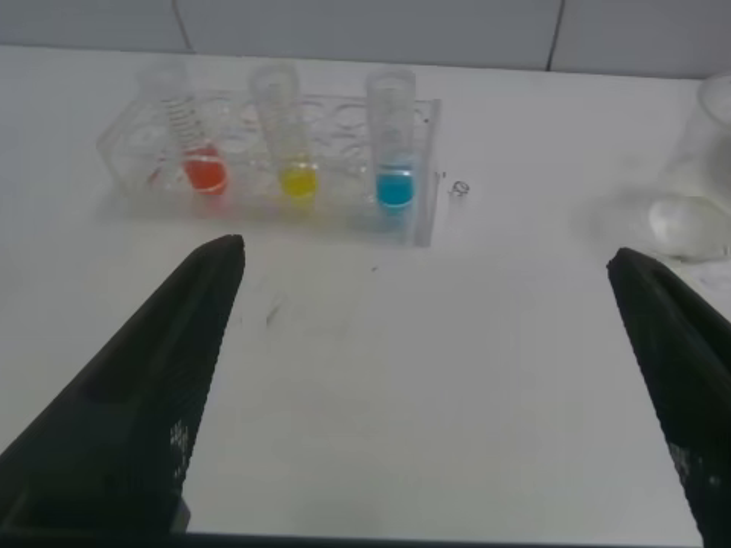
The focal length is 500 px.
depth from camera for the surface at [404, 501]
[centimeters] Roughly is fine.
approx. 26cm
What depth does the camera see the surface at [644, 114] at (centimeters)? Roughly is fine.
approx. 45cm
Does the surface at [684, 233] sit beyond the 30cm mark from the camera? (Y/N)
Y
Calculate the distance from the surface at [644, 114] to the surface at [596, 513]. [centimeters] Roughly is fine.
approx. 37cm
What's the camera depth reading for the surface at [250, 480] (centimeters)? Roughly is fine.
approx. 28cm
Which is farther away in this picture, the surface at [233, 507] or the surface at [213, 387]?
the surface at [213, 387]
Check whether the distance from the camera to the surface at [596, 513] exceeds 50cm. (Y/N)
N
